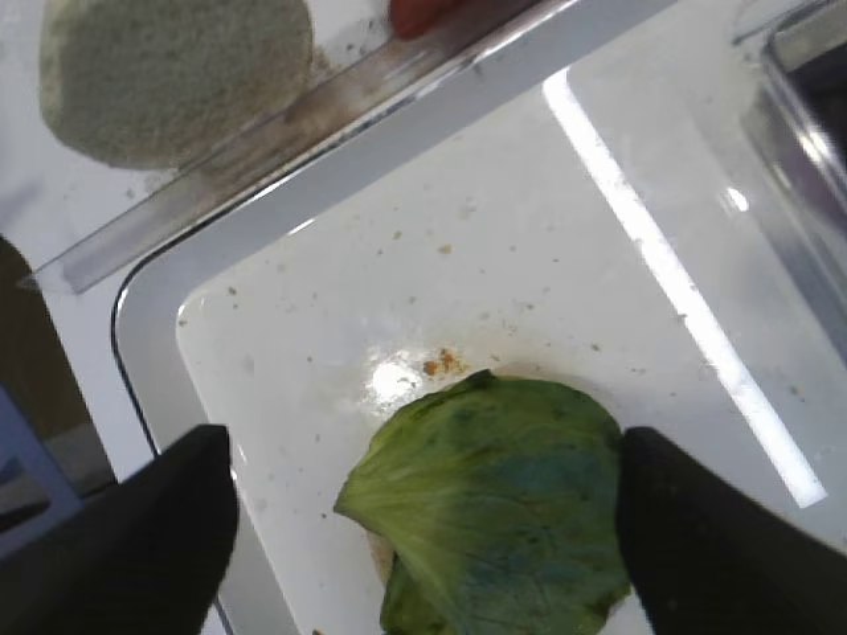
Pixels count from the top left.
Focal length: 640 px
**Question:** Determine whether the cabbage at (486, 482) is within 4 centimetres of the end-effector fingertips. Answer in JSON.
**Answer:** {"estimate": false}

